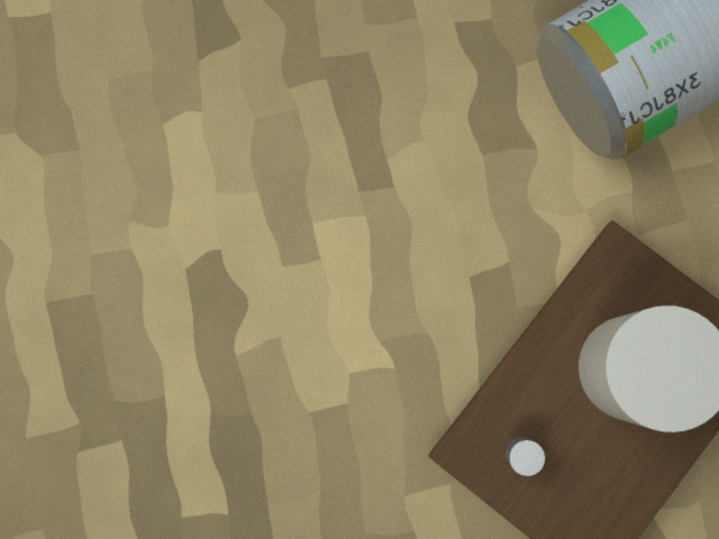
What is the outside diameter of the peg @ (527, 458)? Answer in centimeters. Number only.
1.4
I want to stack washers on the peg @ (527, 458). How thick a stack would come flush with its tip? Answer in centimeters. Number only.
2.0
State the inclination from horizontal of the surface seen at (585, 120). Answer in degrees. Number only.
90
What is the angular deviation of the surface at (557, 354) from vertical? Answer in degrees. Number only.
90
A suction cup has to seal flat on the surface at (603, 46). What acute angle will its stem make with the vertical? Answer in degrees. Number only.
10
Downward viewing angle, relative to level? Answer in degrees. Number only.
82
